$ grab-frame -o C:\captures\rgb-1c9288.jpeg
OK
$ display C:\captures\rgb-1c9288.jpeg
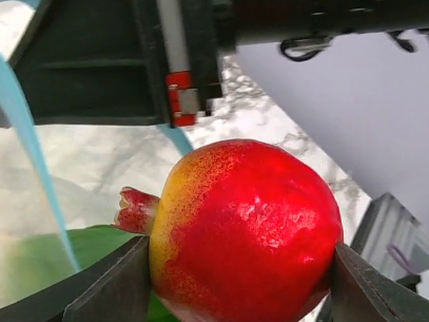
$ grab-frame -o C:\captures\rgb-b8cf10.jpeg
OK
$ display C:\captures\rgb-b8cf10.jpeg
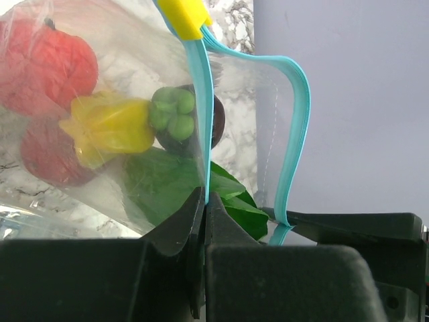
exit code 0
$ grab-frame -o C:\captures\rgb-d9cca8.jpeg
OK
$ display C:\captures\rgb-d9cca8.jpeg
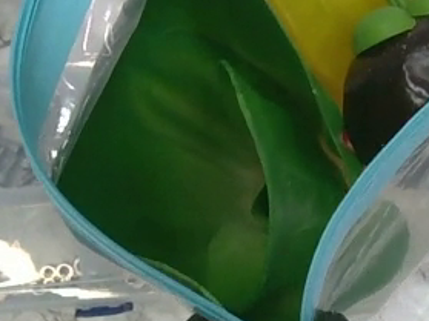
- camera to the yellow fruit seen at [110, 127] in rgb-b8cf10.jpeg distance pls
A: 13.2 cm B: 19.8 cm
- B
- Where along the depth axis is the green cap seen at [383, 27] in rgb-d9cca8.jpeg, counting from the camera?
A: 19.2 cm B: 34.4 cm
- A
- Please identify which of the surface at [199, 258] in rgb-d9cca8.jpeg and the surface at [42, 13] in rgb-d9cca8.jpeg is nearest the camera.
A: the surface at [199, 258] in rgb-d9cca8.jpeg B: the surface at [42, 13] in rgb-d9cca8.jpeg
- B
